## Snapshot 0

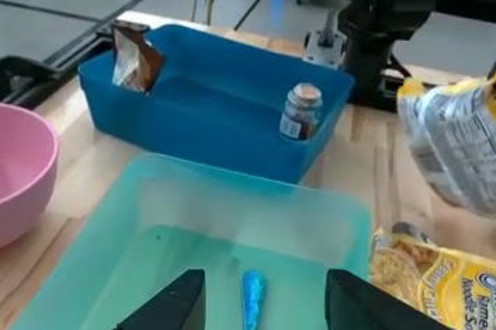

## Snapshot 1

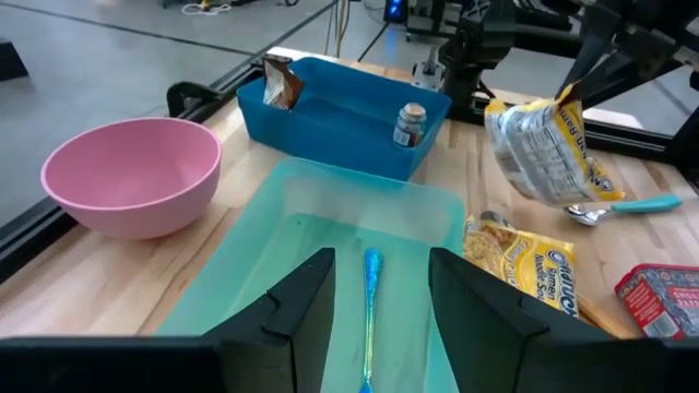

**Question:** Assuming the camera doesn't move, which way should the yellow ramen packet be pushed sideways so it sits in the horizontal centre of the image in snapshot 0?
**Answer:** Left

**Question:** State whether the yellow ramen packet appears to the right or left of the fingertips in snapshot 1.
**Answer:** Right

